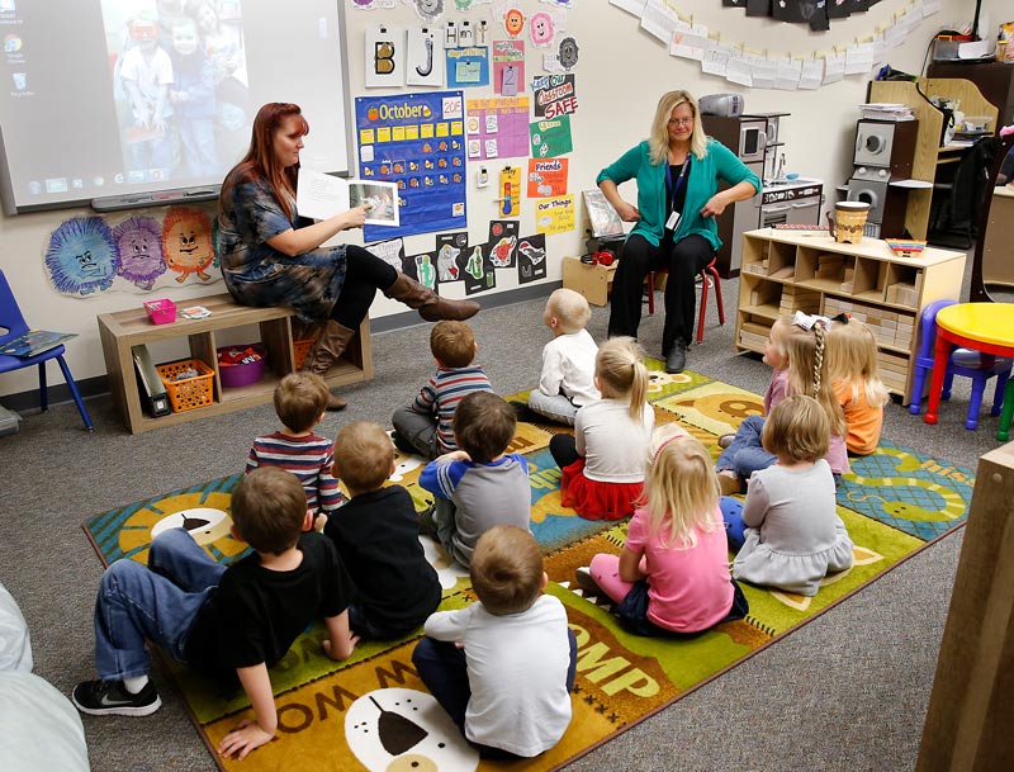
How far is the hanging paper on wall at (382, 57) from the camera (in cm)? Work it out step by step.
Opposite edges: (384, 27), (384, 88)
Actual size ≈ 30.1 cm
Size in the image = 88 − 27 = 61 px
Focal length ≈ 890 px
Depth = focal length × actual size ÷ size in the image = 890 × 30.1 ÷ 61 = 439.2 cm
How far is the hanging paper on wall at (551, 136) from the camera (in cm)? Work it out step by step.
Opposite edges: (530, 136), (572, 136)
Actual size ≈ 24.5 cm
Size in the image = 572 − 530 = 42 px
Depth = focal length × actual size ÷ size in the image = 890 × 24.5 ÷ 42 = 519.2 cm
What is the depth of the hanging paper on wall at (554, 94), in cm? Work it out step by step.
Opposite edges: (533, 97), (576, 97)
Actual size ≈ 25.0 cm
Size in the image = 576 − 533 = 43 px
Depth = focal length × actual size ÷ size in the image = 890 × 25.0 ÷ 43 = 517.4 cm
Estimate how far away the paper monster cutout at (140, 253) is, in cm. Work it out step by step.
Opposite edges: (134, 216), (145, 290)
Actual size ≈ 33.8 cm
Size in the image = √((145 − 134)² + (290 − 216)²) = 75 px
Depth = focal length × actual size ÷ size in the image = 890 × 33.8 ÷ 75 = 401.1 cm
